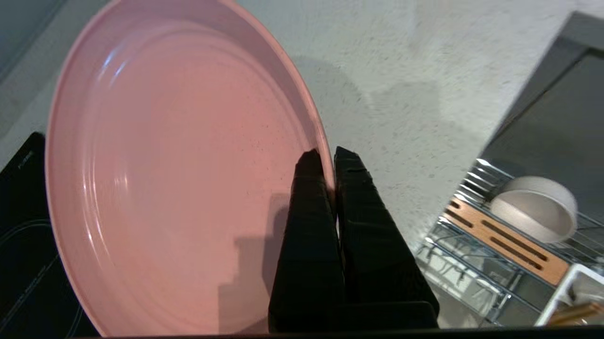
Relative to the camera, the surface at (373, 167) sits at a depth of 34 centimetres.
